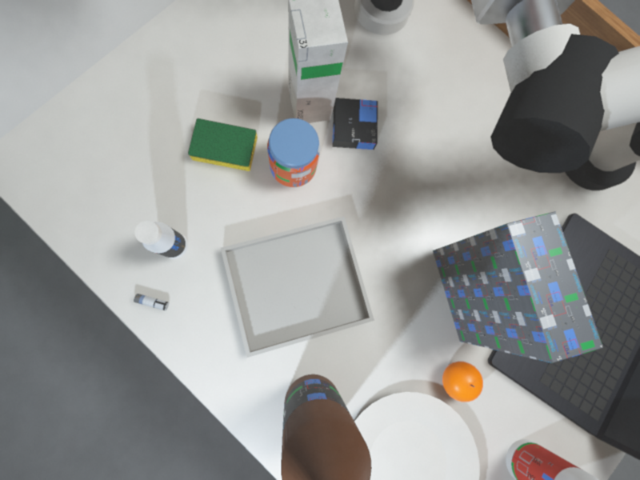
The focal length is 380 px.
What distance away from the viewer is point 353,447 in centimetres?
35.0

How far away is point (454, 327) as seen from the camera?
63.0 centimetres

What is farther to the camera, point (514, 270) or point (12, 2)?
point (12, 2)

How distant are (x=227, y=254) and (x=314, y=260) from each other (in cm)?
14.2

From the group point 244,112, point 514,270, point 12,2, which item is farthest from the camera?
point 244,112

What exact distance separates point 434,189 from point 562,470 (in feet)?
1.455

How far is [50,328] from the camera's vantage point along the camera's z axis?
1140mm

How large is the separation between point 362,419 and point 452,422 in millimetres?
142

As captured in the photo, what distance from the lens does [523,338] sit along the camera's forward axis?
1.465ft

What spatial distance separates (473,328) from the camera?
56.8cm

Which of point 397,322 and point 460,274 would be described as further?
point 397,322

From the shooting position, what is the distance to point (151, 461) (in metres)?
1.104

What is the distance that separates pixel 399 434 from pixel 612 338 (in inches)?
15.48

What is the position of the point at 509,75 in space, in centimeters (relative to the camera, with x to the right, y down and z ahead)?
(20.7, -18.0, 41.6)

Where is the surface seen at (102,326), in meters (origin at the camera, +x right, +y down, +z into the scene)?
(-0.658, 0.260, 1.152)

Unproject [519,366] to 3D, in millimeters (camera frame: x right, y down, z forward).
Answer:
(323, 204, 617)

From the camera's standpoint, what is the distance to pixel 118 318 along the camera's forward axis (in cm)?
115.9

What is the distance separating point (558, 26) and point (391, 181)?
0.326 meters

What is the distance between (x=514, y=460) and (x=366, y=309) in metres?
0.320

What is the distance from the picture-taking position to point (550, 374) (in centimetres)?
61.8

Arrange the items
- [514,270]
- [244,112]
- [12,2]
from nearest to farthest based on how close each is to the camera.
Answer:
[514,270] < [12,2] < [244,112]

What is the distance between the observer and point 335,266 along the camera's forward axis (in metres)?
0.628

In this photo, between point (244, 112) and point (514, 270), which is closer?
point (514, 270)
